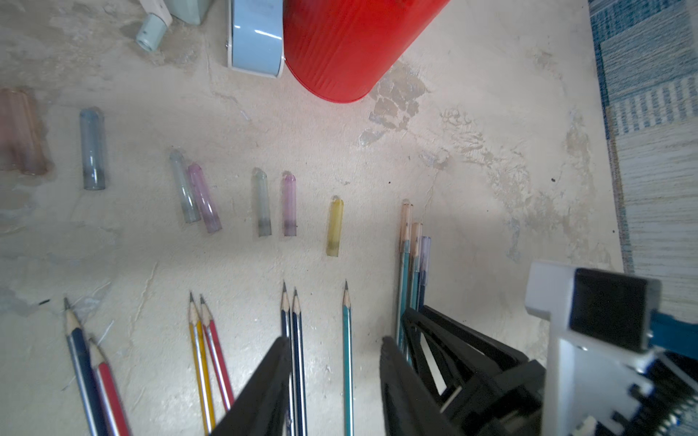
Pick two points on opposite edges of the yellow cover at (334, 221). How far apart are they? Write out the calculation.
True size ≈ 5.1 cm
Edges: (331, 256), (337, 196)
Size in the image = √((337 − 331)² + (256 − 196)²) = 60 px
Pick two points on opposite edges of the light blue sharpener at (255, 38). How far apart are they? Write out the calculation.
True size ≈ 3.6 cm
Edges: (228, 38), (282, 38)
Size in the image = 282 − 228 = 54 px
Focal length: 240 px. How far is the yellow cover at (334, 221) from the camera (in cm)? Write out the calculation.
Distance from the camera = focal length × true size ÷ size in the image = 240 × 5.1 ÷ 60 = 20.4 cm
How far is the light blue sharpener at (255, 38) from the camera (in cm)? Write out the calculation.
Distance from the camera = focal length × true size ÷ size in the image = 240 × 3.6 ÷ 54 = 16.0 cm
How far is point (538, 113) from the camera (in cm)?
38.7
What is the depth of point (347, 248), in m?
0.225
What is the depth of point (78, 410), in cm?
14.5
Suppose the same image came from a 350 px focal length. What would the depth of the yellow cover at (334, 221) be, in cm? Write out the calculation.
Distance from the camera = focal length × true size ÷ size in the image = 350 × 5.1 ÷ 60 = 29.7 cm
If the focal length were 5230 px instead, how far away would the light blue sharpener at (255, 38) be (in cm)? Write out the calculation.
Distance from the camera = focal length × true size ÷ size in the image = 5230 × 3.6 ÷ 54 = 348.7 cm
